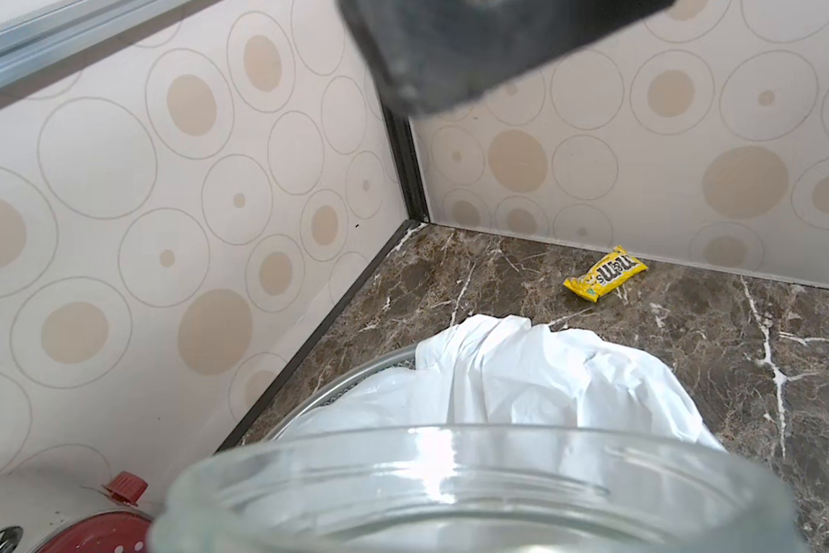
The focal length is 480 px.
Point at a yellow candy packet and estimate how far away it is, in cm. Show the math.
Location: (617, 268)
Edge pixels: (575, 293), (633, 257)
Size in the image = √((633 − 575)² + (293 − 257)²) = 68 px
True size ≈ 10.4 cm
Depth = focal length × true size / size in the image = 480 × 10.4 / 68 = 73.4 cm
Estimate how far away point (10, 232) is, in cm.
41.5
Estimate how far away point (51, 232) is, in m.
0.442
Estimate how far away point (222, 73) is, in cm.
55.5
